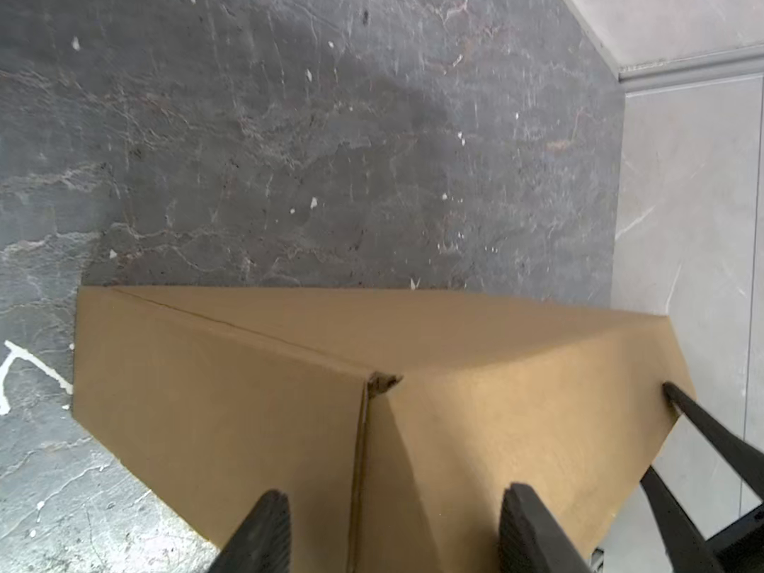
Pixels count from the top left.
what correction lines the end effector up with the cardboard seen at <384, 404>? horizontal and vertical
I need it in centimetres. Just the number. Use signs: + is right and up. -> [-0.2, 2.5]
